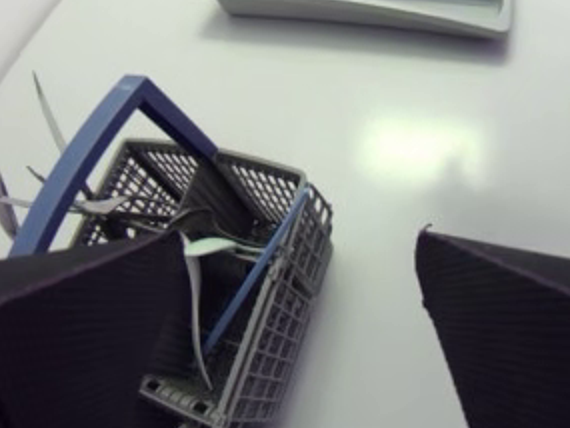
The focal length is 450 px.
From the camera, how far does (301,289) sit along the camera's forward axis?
31.1 centimetres

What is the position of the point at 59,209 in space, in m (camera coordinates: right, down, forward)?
(-0.099, 0.001, 0.183)

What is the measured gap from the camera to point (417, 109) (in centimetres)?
40.2

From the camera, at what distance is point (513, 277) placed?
0.067m

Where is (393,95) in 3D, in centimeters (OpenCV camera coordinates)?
(10.4, -11.2, 41.5)

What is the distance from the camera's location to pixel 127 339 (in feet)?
0.268

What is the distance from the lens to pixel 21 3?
63.0 centimetres

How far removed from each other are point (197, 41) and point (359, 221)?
313mm

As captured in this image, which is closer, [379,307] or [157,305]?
[157,305]

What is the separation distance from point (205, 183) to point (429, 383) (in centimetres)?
21.7

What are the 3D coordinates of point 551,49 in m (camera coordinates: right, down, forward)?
(0.274, -0.157, 0.384)

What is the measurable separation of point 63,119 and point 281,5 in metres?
0.317

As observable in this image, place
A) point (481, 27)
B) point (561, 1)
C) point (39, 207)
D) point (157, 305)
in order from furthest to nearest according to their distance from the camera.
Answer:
point (561, 1) → point (481, 27) → point (39, 207) → point (157, 305)

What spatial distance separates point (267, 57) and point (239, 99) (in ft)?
0.200

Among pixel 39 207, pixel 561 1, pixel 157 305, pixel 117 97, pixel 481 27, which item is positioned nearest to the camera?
pixel 157 305

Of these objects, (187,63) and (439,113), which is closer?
(439,113)

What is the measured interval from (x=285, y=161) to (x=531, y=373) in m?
0.367

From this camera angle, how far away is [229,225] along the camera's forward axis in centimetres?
34.9

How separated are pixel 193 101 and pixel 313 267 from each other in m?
0.260

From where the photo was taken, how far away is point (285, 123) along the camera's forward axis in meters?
0.436

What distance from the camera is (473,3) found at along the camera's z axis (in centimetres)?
42.7

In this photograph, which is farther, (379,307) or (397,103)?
(397,103)

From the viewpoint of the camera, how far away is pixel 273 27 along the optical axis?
1.628 feet
